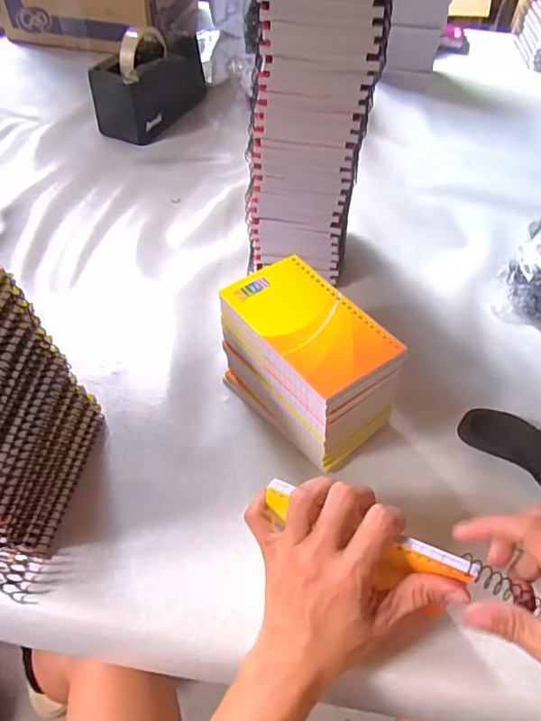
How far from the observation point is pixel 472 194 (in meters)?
0.69

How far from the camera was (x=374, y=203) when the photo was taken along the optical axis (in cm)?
66.0

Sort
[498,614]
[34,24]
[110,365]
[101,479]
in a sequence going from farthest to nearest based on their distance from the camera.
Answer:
[34,24], [110,365], [101,479], [498,614]

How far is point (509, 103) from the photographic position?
86.4 cm

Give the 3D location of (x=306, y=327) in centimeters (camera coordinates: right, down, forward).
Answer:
(2.7, -2.5, 38.0)

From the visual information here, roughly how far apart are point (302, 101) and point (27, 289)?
33.2 cm

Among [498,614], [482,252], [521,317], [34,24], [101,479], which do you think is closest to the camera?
[498,614]

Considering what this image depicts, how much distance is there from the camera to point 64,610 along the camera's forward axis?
340 mm

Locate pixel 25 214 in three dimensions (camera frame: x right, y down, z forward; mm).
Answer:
(-298, -177, 615)

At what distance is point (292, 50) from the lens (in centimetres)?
37.7

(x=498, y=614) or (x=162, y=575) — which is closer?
(x=498, y=614)

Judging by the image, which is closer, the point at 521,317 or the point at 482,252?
the point at 521,317

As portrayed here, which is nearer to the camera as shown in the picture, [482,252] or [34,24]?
[482,252]

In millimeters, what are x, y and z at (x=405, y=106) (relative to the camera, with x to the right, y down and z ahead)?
(222, -418, 832)

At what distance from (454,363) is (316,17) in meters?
0.32

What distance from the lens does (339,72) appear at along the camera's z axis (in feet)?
1.27

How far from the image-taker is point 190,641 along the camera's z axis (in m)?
0.34

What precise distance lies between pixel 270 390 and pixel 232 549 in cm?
12.5

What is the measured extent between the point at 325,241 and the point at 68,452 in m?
0.31

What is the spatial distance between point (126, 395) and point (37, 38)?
0.81 metres

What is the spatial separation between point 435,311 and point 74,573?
418mm

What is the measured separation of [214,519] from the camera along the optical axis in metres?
0.39

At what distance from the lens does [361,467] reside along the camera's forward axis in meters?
0.42
